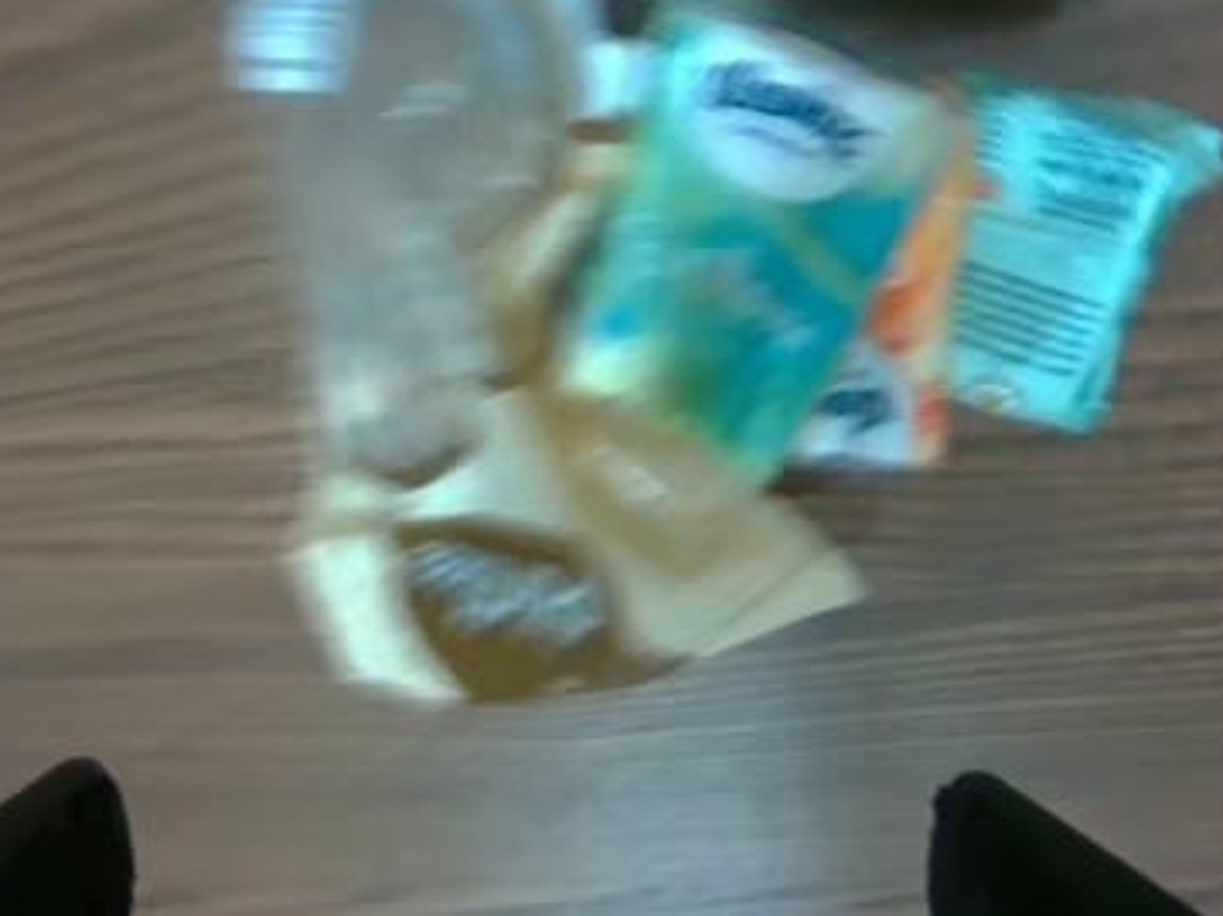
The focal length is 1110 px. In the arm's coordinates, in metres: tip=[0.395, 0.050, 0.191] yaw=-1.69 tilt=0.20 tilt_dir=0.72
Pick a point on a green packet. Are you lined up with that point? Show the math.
Green packet: pixel (1091, 165)
Going straight down, the gripper lands at: (654, 419)
Offset right in the image ≈ 0.083 m
Offset up in the image ≈ 0.045 m
Image right, in the arm's axes = (cos(yaw), sin(yaw)) = (cos(-1.69), sin(-1.69)) = (-0.119, -0.993)
Image up, in the arm's axes = (-sin(yaw), cos(yaw)) = (0.993, -0.119)
Move = offset right × image right + offset up × image up = 0.083 × (-0.119, -0.993) + 0.045 × (0.993, -0.119) = (0.035, -0.088) m
Goal = tip + move = (0.395, 0.050) + (0.035, -0.088) = (0.430, -0.038) m
Length of the move = √(0.035² + (-0.088)²) = 0.095 m
Lined up (within 0.02 m)? 0.095 ≥ 0.02, so no
